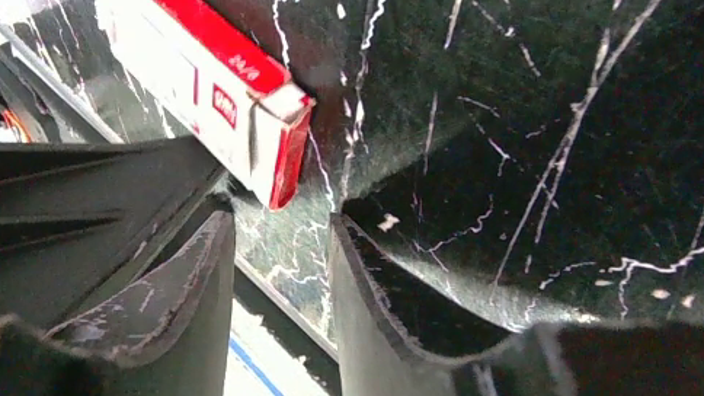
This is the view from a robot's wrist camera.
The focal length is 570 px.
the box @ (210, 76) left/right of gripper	left
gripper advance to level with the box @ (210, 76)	0.021 metres
